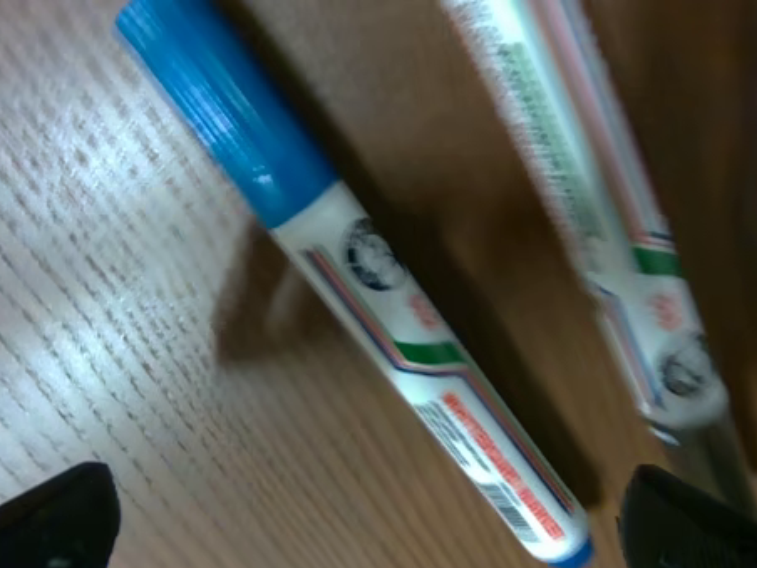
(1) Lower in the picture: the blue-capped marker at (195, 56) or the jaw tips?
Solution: the jaw tips
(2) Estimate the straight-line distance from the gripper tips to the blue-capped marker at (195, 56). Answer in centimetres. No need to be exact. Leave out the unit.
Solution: 8
